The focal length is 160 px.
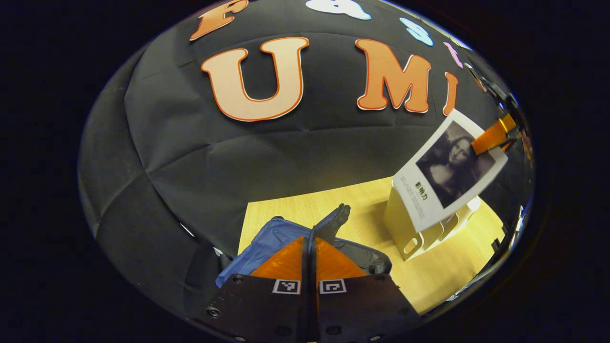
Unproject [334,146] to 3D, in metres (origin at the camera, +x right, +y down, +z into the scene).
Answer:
(0.108, -0.125, 0.541)

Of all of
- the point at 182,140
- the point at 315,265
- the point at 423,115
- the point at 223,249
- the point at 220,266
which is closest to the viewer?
the point at 315,265

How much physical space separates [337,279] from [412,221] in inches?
14.90

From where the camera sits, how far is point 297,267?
0.088 m

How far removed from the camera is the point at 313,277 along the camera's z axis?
7.6 centimetres

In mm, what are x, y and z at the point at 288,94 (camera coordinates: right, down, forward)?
(-49, -278, 386)

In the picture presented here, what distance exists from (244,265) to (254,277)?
13.25 inches

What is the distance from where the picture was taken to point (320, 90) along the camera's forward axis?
0.387 meters

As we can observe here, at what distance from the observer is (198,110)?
1.208ft

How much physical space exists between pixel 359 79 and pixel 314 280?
20.81 inches

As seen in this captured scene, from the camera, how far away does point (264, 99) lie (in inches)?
15.32

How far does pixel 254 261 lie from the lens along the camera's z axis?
0.323 meters

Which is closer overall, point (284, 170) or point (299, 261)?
point (299, 261)

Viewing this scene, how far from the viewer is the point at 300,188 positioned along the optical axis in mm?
679

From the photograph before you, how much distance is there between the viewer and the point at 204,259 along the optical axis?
50.6 centimetres

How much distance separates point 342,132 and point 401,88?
308 mm

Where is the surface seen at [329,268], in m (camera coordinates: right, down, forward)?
(0.016, 0.070, 0.084)

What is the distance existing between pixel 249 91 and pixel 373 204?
26.30 inches

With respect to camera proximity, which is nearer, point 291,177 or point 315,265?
point 315,265

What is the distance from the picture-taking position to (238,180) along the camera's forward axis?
59.7cm

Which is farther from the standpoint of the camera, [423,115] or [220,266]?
[220,266]

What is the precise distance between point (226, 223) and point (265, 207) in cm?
23.6

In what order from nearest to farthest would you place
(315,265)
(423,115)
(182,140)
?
1. (315,265)
2. (182,140)
3. (423,115)
